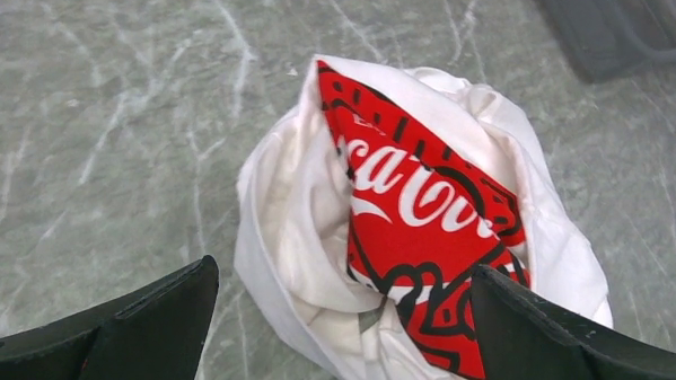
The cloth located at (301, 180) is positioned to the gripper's left.
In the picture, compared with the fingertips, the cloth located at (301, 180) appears higher.
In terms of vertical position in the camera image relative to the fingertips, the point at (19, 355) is further down.
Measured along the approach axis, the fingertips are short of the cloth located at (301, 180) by 13.5 centimetres.
